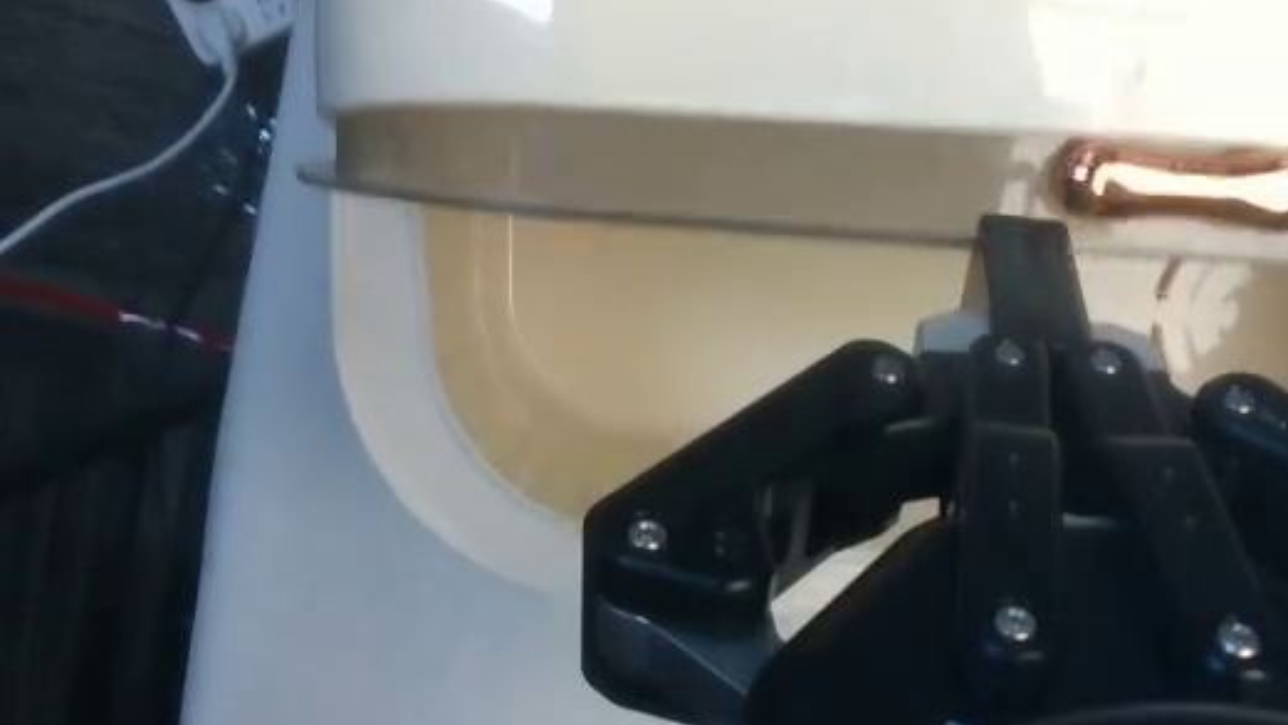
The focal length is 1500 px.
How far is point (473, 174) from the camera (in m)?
0.250
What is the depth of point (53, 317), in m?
1.311
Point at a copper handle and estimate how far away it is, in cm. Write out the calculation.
Location: (1187, 184)
Opposite edges: (1184, 215), (1188, 148)
Size in the image = √((1188 - 1184)² + (215 - 148)²) = 67 px
Actual size ≈ 1.1 cm
Distance = focal length × actual size / size in the image = 1500 × 1.1 / 67 = 24.6 cm
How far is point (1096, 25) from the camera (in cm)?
24.2
